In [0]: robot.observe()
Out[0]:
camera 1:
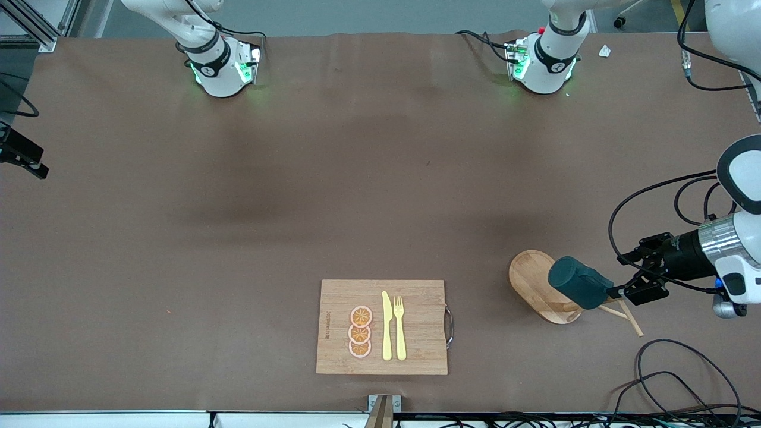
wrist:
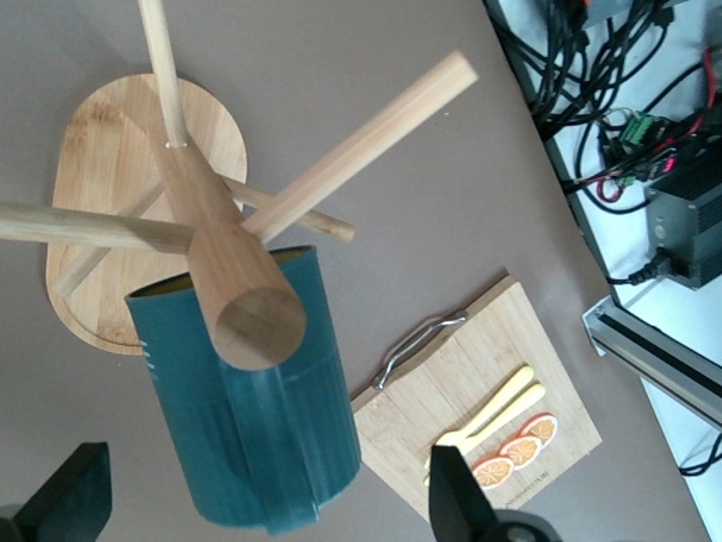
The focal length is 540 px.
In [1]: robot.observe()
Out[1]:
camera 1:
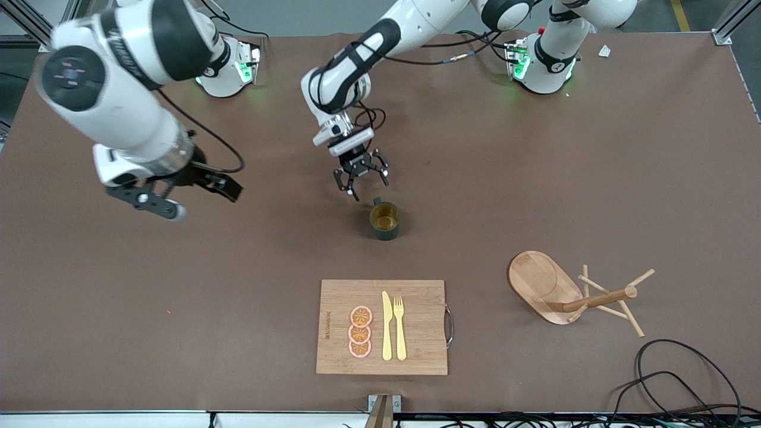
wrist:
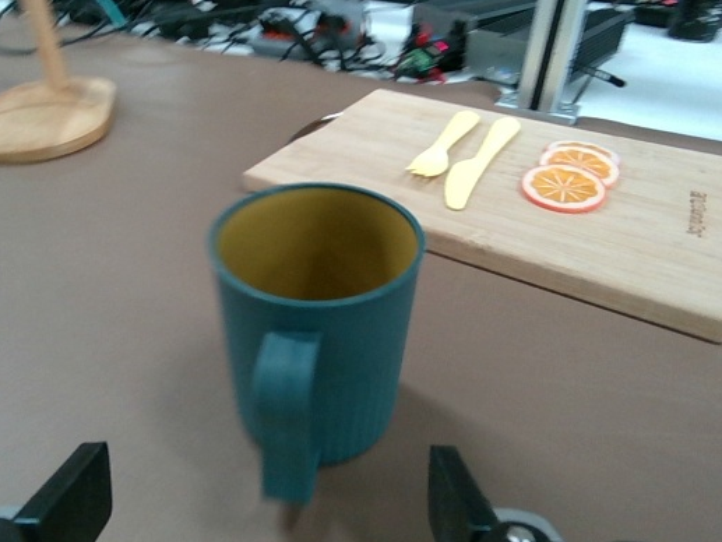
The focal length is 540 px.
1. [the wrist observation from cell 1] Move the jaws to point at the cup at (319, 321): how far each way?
1.6 centimetres right and 4.4 centimetres up
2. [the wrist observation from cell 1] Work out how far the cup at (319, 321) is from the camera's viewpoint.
Approx. 18.1 centimetres
